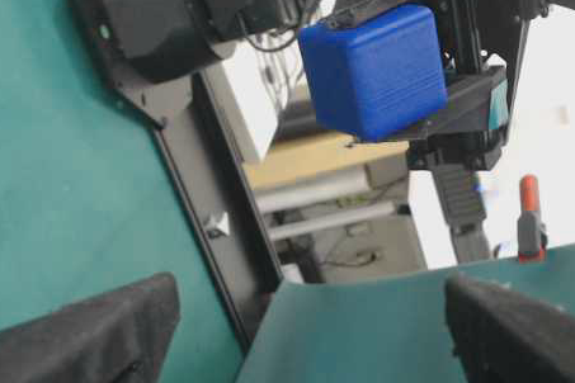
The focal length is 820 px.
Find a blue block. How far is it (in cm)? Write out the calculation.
Position in the image: (375, 72)
Endpoints: (311, 90), (441, 62)
Apparent size = √((441 − 311)² + (90 − 62)²) = 133 px
Actual size ≈ 5.1 cm
Depth = focal length × actual size ÷ apparent size = 820 × 5.1 ÷ 133 = 31.4 cm
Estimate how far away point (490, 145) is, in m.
0.396
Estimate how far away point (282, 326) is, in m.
0.883
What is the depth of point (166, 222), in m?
0.754
